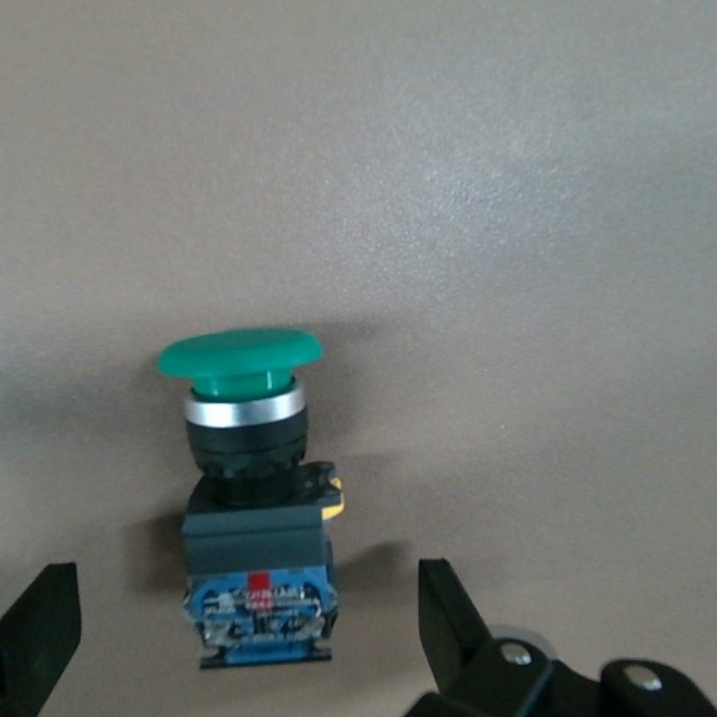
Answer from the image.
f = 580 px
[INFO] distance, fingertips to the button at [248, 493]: 41 millimetres
